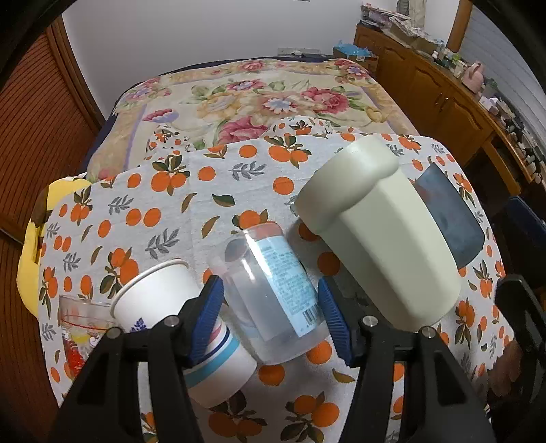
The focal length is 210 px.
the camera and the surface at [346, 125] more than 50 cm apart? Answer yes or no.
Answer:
yes
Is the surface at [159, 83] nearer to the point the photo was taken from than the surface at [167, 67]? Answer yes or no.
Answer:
yes
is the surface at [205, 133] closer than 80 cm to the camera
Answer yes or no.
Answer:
yes
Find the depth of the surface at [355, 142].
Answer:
11.4 cm
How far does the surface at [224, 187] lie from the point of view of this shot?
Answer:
20.3 cm
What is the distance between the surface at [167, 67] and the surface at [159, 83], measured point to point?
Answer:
90.0 cm
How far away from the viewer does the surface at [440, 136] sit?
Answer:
93.6 cm
